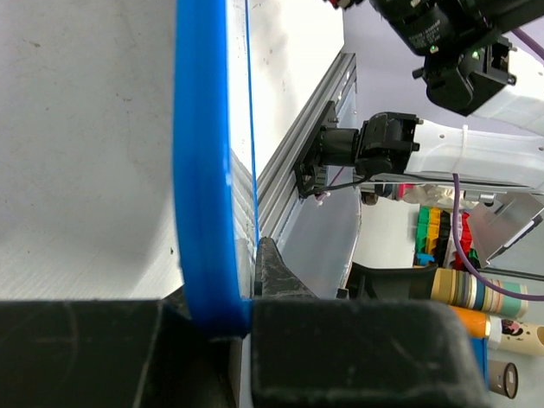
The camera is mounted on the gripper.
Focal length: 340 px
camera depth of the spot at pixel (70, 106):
6.9 in
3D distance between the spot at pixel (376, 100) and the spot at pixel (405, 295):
48.0 in
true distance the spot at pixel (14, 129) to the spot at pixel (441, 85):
14.4 in
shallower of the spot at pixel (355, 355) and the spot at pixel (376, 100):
the spot at pixel (355, 355)
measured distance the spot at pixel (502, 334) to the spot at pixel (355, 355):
99.9 in
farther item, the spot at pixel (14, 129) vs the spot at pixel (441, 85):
the spot at pixel (441, 85)
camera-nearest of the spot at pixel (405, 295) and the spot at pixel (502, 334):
the spot at pixel (405, 295)
